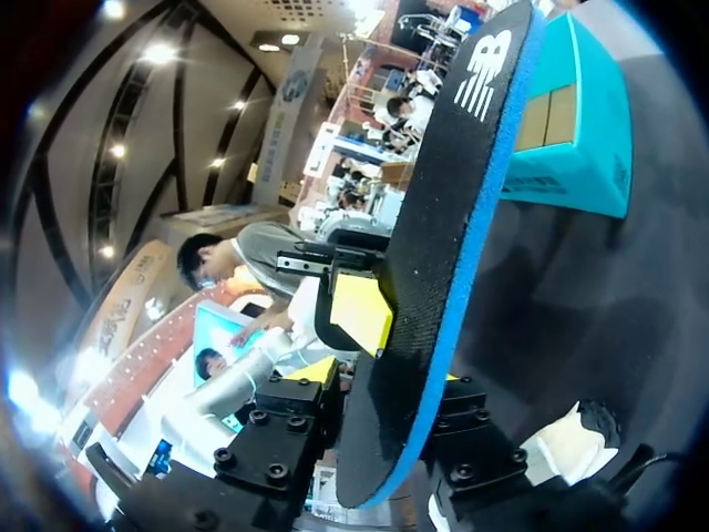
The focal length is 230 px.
Is the spot at pixel (289,177) nearer the camera than the spot at pixel (443,416), or is it the reverse?
the spot at pixel (443,416)
Please report the distance between the lens and the spot at pixel (483,396). [cm]
Somewhere near 7.3 cm.
Find how much deeper the spot at pixel (337,255) is than the spot at pixel (475,403) in this image. [cm]
Something like 9.8 cm.
For this image, determine the depth of the spot at pixel (386,204). [cm]
127.9 cm, roughly.
If I drew a straight line from the spot at pixel (443,416) to the spot at pixel (475,403), how long would it be, in cm?
About 1.4 cm.
